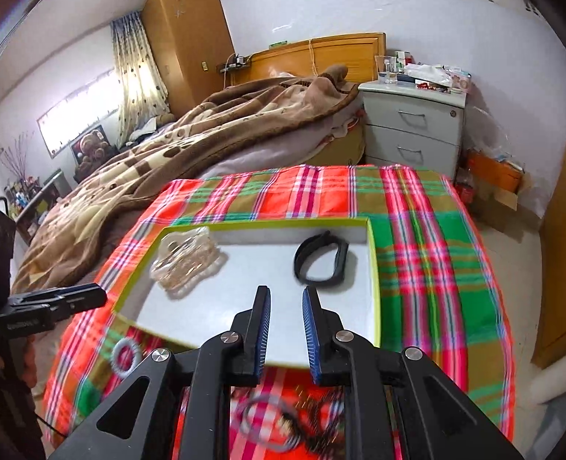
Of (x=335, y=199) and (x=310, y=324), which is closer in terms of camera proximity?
(x=310, y=324)

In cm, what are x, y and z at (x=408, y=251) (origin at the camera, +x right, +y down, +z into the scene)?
(13.8, 2.3, 22.1)

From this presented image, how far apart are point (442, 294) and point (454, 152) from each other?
0.69m

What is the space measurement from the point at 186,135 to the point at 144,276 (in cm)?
94.6

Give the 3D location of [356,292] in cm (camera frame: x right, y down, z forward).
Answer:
(7.0, 5.9, 20.2)

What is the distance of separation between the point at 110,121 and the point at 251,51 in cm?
162.6

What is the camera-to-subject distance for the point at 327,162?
78.7 centimetres

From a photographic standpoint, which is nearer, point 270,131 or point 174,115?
point 270,131

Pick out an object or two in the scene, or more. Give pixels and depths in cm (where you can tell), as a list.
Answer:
- band [320,260]
- box [374,284]: 17.6 cm
- plaid cloth [426,247]: 21.8 cm
- grey nightstand [414,125]: 64.5 cm
- brown blanket [175,147]: 81.1 cm

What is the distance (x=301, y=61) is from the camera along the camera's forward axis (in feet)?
3.88

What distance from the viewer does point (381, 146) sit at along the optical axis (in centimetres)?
79.9

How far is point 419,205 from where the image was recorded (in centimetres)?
26.9

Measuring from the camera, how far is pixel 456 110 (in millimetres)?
493

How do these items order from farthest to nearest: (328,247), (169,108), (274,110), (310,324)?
(169,108), (274,110), (328,247), (310,324)

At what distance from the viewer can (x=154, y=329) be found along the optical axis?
0.691 feet

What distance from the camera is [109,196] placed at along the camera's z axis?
2.241 feet

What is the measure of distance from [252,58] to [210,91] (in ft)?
1.62

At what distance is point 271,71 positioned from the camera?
1401 mm
